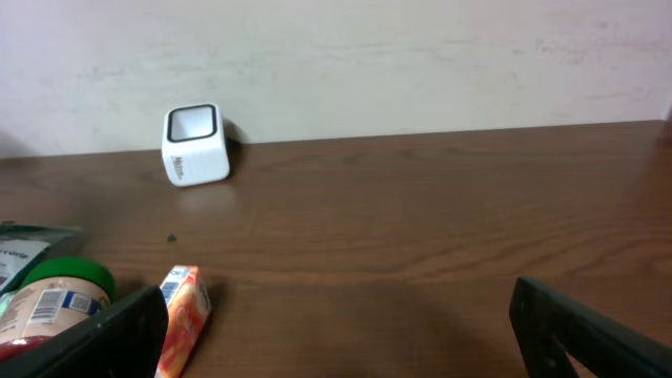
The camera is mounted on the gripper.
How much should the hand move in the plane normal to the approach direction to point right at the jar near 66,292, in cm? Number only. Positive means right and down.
[-19.7, 10.3]
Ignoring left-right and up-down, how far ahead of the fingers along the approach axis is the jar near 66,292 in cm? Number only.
12.1
